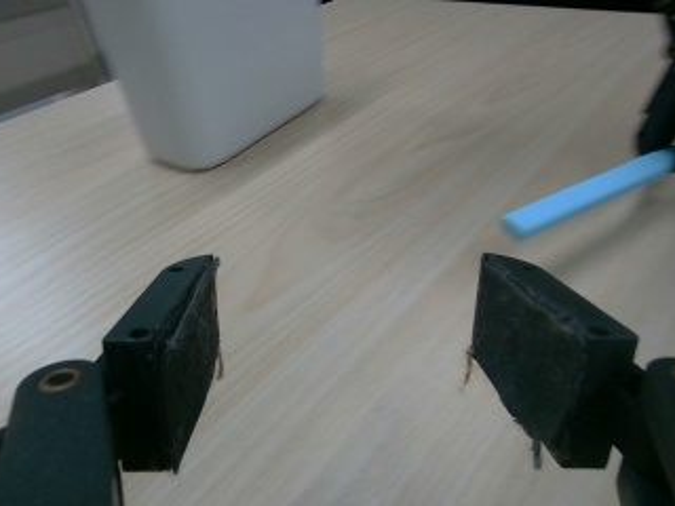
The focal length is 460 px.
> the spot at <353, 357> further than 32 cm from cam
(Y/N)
N
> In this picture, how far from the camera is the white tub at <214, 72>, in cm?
27.2 cm.
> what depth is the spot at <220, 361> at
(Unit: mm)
173 mm, roughly.
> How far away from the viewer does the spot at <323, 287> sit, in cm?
Close to 20.6 cm.
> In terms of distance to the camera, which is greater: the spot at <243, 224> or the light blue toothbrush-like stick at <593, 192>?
That would be the spot at <243, 224>.
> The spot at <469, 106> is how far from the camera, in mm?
The spot at <469, 106> sits about 350 mm away.
